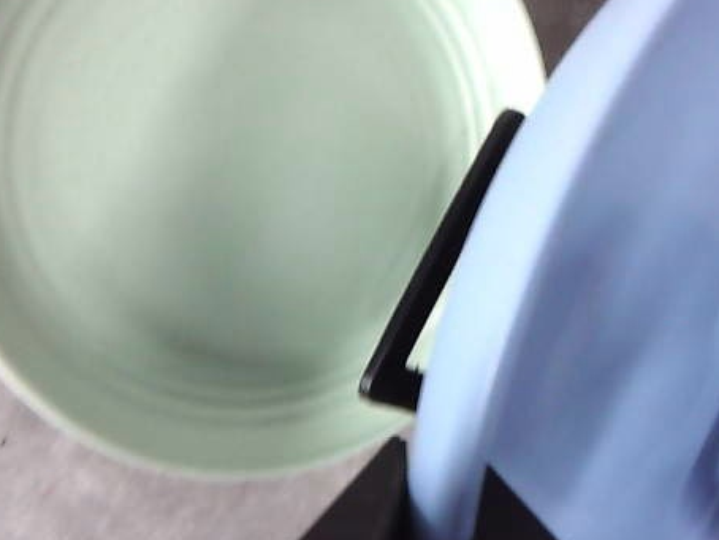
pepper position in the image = No pepper in this image.
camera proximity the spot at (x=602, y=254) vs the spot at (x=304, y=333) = The spot at (x=602, y=254).
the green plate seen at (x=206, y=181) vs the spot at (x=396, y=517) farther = The green plate seen at (x=206, y=181).
